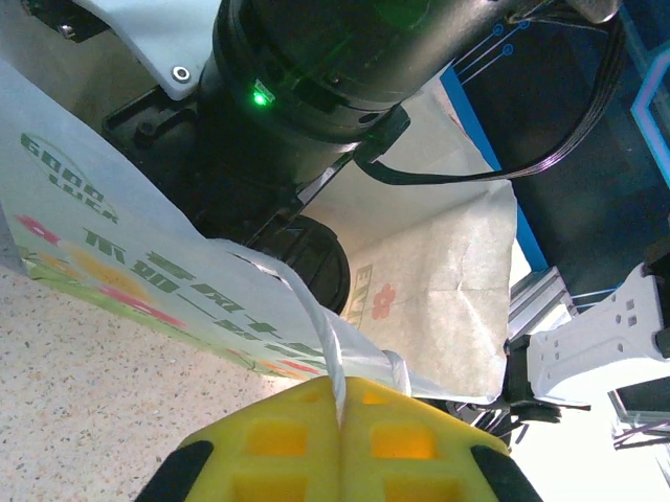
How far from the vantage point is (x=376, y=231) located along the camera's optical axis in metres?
0.298

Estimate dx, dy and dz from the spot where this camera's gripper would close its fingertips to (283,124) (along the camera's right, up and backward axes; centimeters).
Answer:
(-1.6, 7.0, -2.2)

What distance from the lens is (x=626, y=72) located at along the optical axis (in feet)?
1.836

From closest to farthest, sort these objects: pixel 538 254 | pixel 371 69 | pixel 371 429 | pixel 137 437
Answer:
pixel 371 429 < pixel 371 69 < pixel 137 437 < pixel 538 254

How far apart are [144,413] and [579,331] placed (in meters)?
0.350

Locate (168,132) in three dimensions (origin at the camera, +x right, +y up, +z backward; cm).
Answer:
(-5.7, 4.0, -13.8)

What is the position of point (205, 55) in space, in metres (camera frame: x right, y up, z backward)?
(-0.045, 0.068, -0.141)

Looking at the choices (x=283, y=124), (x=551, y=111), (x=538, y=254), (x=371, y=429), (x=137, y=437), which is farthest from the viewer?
(x=538, y=254)

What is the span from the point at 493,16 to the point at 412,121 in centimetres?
16.4

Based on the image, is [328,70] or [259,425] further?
[328,70]

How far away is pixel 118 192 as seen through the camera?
0.111 metres

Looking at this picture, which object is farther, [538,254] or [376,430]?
[538,254]

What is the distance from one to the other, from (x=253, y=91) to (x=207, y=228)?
51 millimetres

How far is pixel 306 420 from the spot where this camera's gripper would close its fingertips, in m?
0.023

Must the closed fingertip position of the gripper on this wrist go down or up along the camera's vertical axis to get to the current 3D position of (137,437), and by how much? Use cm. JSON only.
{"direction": "down", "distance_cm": 11.3}

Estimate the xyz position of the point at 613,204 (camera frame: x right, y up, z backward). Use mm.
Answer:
(428, 71, -619)

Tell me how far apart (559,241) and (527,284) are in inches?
4.23

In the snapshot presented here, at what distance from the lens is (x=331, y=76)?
9.5 centimetres

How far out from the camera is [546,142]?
0.664 meters

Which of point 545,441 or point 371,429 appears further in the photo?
point 545,441

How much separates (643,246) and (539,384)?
38.4cm

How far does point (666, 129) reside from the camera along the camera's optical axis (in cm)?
54.6

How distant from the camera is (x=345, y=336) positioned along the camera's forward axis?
0.400 feet

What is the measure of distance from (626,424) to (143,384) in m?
0.772

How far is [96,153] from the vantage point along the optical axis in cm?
10.2

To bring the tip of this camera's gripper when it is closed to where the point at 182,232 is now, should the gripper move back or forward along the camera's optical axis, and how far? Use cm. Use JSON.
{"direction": "forward", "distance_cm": 2.3}

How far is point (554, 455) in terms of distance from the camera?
58.5 centimetres
